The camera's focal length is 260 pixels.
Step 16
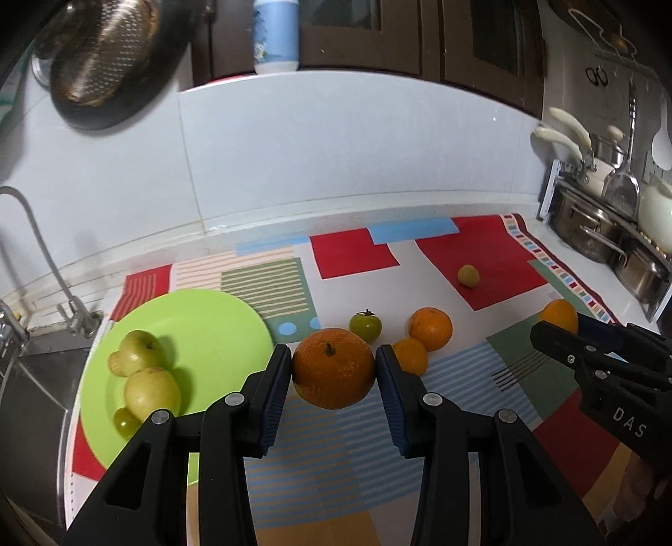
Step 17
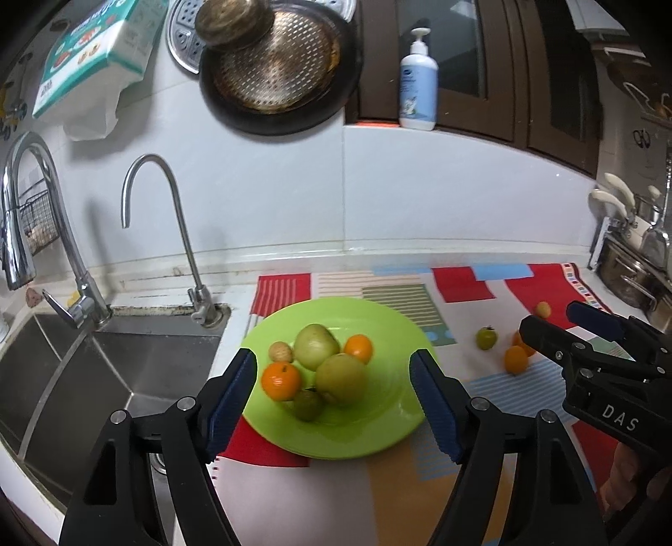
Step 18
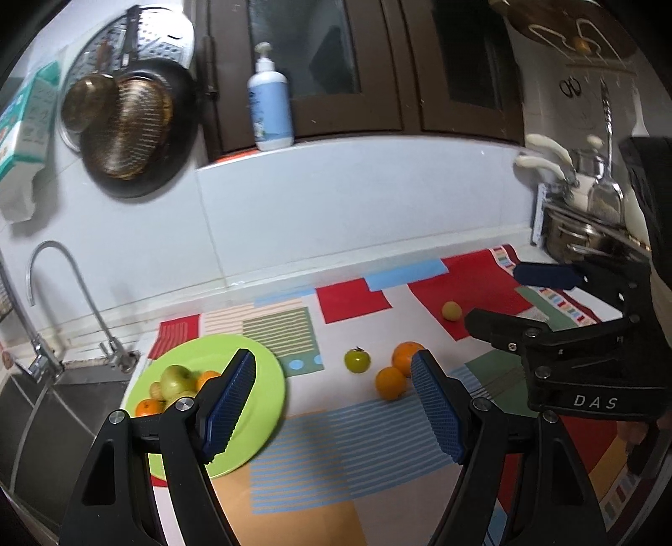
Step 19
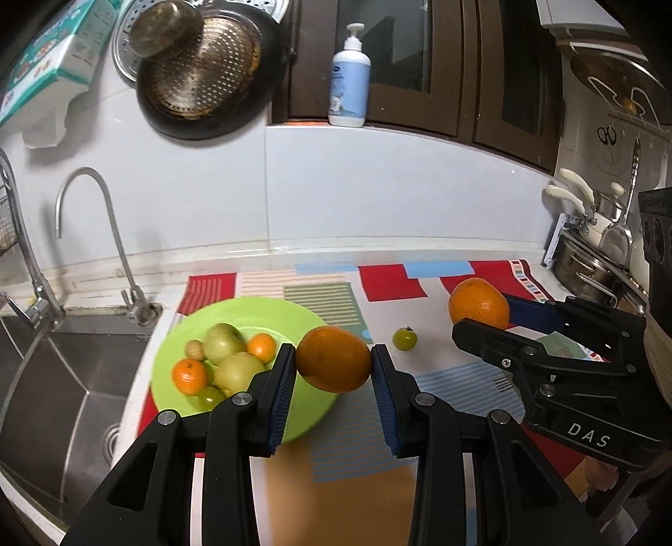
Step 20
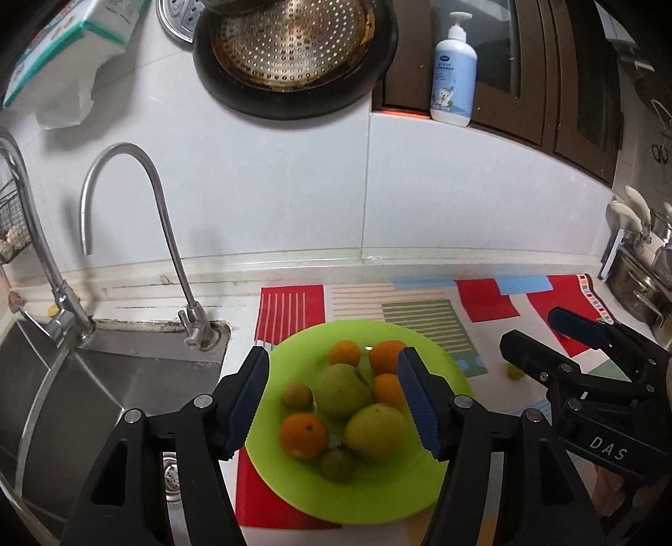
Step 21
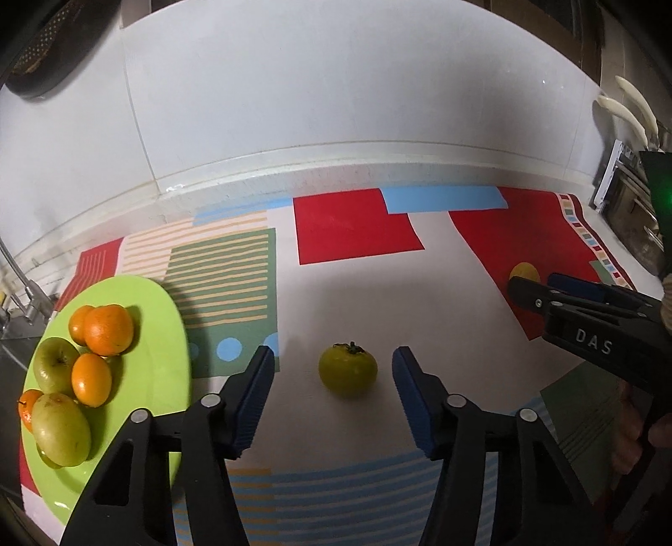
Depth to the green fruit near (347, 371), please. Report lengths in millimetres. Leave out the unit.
120
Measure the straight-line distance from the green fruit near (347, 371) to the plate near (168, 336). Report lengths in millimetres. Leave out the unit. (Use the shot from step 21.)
114
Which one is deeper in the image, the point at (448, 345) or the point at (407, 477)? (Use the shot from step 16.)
point at (448, 345)
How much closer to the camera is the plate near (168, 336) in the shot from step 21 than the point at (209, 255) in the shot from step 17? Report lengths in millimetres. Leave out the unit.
281
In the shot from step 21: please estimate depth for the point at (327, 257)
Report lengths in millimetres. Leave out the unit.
206
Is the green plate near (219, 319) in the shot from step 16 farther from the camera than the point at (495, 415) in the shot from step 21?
Yes
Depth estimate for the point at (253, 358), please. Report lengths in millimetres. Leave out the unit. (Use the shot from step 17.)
112
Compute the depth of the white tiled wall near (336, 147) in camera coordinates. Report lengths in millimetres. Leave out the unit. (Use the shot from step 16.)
319
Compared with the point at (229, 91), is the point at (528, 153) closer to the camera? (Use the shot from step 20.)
No
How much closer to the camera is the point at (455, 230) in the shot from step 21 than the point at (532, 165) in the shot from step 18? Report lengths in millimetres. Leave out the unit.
173
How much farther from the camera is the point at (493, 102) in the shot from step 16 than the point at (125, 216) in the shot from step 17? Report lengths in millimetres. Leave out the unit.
141
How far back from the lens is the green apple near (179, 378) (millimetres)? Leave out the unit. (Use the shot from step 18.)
242
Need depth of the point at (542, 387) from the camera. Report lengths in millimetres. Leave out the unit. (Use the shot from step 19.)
73
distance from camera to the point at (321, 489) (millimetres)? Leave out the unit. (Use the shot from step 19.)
169
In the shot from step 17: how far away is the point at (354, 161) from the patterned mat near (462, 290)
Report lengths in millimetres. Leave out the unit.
274
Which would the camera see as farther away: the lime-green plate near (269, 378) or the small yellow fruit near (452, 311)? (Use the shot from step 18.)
small yellow fruit
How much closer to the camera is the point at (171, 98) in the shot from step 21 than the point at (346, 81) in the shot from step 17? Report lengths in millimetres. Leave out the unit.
111
